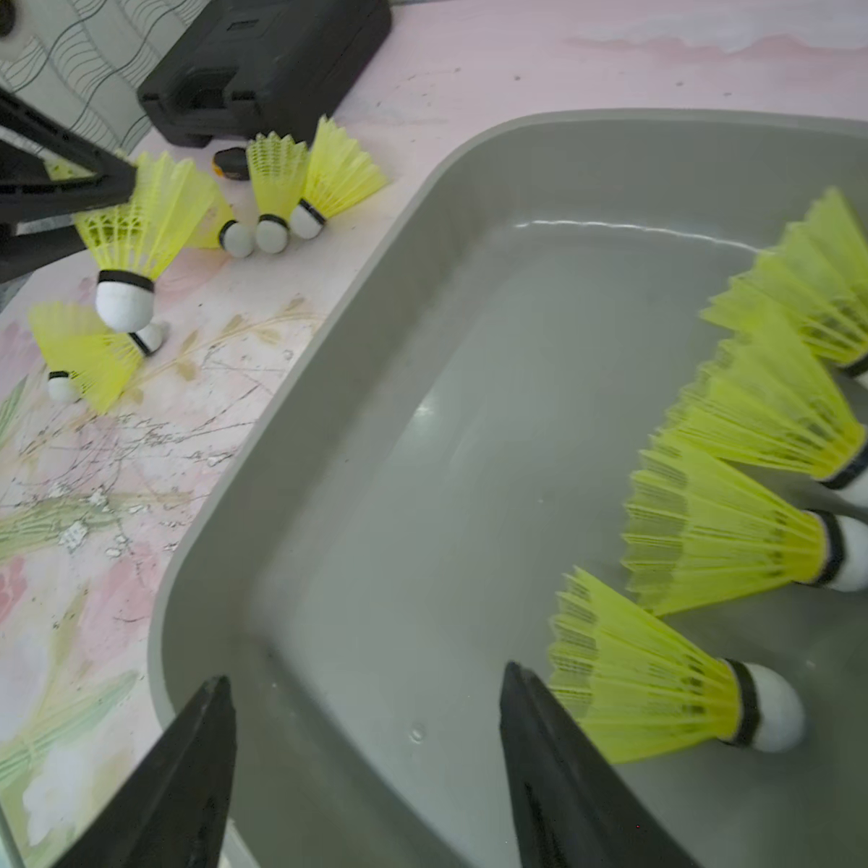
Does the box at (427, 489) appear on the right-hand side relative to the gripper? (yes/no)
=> Yes.
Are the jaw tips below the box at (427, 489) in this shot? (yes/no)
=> Yes.
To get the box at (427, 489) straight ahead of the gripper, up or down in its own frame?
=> down
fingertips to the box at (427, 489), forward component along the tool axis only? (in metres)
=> 0.162
